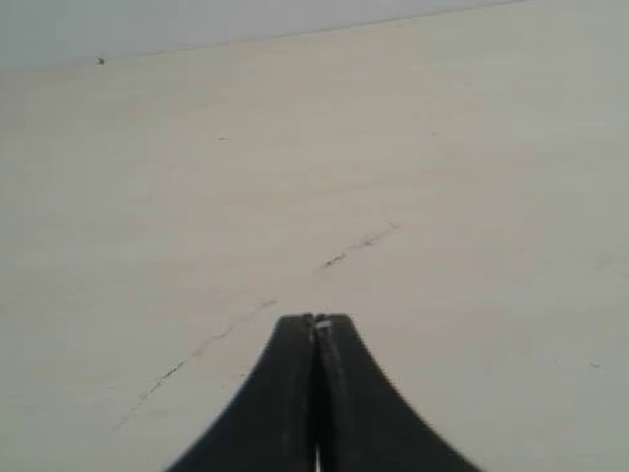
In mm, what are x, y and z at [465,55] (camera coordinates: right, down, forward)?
(138, -165, 565)

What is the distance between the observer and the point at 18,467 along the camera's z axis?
307 millimetres

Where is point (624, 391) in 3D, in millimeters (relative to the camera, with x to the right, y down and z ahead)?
(140, 69, 292)

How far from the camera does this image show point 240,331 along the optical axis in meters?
0.351

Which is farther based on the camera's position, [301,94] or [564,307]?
[301,94]

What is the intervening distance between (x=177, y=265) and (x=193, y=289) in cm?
2.7

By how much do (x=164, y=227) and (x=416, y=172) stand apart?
0.590 ft

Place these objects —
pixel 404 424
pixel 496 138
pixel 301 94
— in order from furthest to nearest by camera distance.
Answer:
pixel 301 94 → pixel 496 138 → pixel 404 424

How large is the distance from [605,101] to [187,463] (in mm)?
484

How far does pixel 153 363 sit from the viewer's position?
343mm

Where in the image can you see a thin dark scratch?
(355, 247)

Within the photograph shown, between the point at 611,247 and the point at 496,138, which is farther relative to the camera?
the point at 496,138

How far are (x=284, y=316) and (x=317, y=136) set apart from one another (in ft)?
0.608

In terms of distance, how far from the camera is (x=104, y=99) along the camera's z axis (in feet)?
1.959

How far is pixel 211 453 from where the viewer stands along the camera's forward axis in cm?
7.4

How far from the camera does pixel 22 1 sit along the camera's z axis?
2.029ft

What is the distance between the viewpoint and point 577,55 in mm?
537

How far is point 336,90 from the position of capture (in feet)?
1.796
